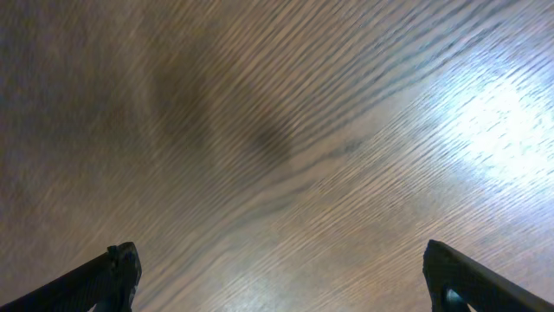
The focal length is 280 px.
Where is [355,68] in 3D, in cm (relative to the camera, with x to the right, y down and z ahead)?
(3.8, -4.0, 13.2)

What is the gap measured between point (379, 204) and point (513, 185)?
0.072 metres

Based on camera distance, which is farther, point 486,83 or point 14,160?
point 14,160

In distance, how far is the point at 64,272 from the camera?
191 millimetres

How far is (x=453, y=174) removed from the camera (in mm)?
151

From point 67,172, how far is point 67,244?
0.056 metres

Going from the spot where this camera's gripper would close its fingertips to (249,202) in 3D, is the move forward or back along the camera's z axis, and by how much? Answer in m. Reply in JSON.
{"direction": "forward", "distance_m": 0.068}

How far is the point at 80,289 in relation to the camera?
68mm

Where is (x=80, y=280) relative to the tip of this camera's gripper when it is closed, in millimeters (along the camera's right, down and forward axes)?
(-48, -4, -26)

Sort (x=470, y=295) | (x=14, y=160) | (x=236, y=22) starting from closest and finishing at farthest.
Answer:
(x=470, y=295) → (x=236, y=22) → (x=14, y=160)

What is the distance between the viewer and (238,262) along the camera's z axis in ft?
0.594

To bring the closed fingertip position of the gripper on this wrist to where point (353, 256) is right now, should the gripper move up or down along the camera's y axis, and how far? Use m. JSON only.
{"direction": "down", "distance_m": 0.029}

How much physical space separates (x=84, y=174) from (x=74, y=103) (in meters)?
0.042

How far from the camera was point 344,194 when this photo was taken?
15.9cm

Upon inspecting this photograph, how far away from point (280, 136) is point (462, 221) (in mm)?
118

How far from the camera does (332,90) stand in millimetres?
136

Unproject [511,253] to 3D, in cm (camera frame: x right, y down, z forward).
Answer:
(14.5, 6.0, 17.0)

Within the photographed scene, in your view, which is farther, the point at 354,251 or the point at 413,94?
the point at 354,251

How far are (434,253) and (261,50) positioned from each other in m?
0.106

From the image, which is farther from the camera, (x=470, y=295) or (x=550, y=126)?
(x=550, y=126)

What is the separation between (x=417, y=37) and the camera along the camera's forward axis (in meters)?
0.125

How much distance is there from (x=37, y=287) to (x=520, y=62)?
1.049 ft

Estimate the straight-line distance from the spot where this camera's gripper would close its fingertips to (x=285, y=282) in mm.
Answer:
105

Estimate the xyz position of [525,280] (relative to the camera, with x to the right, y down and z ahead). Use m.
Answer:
(0.160, 0.080, 0.177)

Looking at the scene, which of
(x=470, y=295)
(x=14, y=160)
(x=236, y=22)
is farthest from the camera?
(x=14, y=160)

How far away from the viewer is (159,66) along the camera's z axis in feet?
0.441

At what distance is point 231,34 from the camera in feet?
0.419
